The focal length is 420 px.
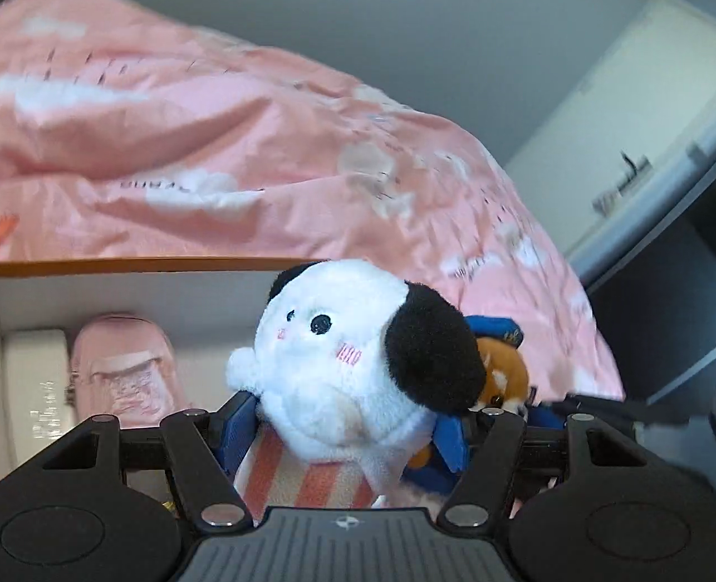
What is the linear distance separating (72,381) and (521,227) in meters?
1.048

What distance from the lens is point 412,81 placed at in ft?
6.100

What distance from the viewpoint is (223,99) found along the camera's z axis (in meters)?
0.445

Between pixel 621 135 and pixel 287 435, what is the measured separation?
2.319 metres

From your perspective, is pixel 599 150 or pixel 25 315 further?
pixel 599 150

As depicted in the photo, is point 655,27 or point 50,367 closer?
point 50,367

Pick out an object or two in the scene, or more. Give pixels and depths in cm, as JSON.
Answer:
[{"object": "white puppy toy", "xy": [344, 362], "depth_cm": 12.3}, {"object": "box", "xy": [121, 279], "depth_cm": 24.8}]

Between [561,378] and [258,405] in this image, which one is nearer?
[258,405]

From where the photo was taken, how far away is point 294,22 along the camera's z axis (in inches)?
59.85

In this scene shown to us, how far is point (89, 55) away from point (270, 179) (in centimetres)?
38.8

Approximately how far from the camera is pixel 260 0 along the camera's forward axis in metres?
1.408

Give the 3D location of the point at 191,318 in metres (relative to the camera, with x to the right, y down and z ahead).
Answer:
(-0.139, 0.023, 0.329)

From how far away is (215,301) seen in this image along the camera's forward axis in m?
0.325

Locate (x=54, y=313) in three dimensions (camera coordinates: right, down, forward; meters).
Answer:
(-0.215, 0.016, 0.237)

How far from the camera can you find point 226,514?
0.192 ft

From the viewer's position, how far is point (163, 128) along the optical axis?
39.1 cm

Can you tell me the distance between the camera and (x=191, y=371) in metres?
0.335

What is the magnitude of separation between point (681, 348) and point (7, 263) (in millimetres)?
2109
